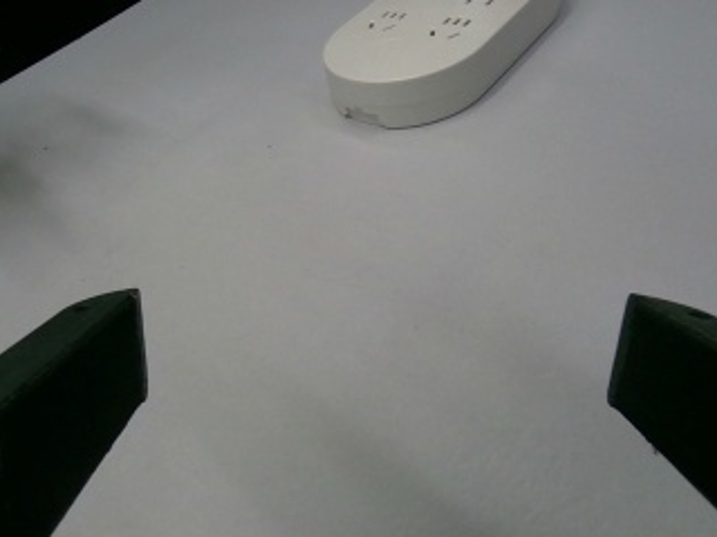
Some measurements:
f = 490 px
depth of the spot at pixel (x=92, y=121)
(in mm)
It's about 371 millimeters away.
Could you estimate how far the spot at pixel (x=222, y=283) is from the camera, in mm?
Its depth is about 230 millimeters.
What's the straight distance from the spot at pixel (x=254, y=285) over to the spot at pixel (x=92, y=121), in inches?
I'd say 9.9 inches.
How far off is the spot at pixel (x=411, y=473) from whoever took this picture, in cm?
Roughly 15.9 centimeters.
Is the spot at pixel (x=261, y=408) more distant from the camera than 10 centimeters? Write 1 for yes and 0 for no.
1
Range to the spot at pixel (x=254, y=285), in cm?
Roughly 22.4 centimeters from the viewpoint.
